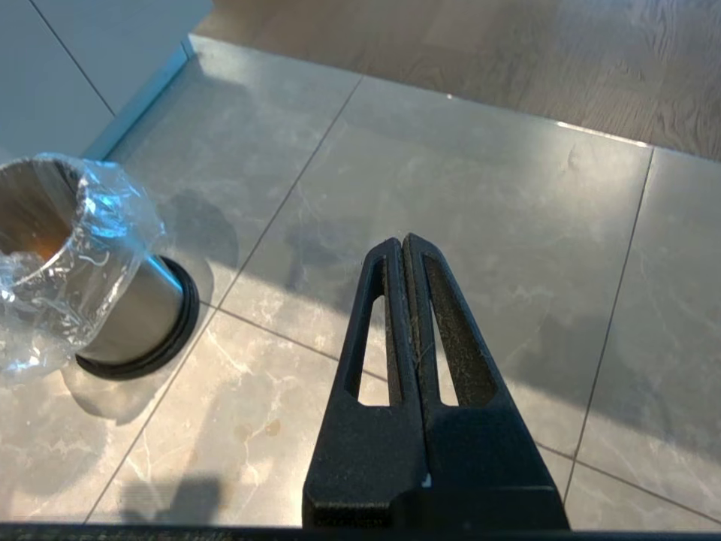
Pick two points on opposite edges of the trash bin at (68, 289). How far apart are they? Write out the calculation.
True size ~ 32.8 cm
Edge pixels: (6, 165), (113, 378)
Size in the image = sqrt((113 - 6)**2 + (378 - 165)**2) = 238 px
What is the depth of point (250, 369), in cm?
72.4
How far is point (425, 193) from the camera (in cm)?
83.0
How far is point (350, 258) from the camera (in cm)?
78.6
